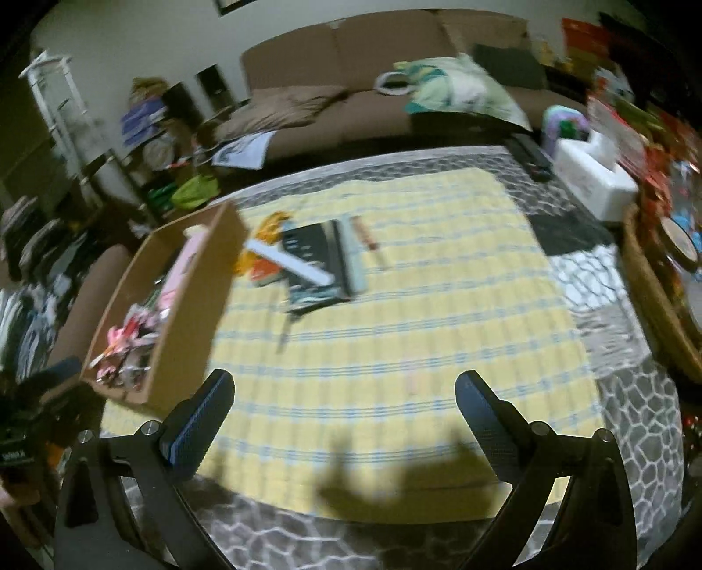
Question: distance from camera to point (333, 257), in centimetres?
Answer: 38.3 cm

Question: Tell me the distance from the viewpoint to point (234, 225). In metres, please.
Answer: 0.440 m

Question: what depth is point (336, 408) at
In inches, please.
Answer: 10.2 in

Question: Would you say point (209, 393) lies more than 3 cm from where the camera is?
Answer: Yes

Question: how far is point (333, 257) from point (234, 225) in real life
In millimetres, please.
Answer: 199 mm

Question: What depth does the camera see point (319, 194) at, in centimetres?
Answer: 51.9 cm

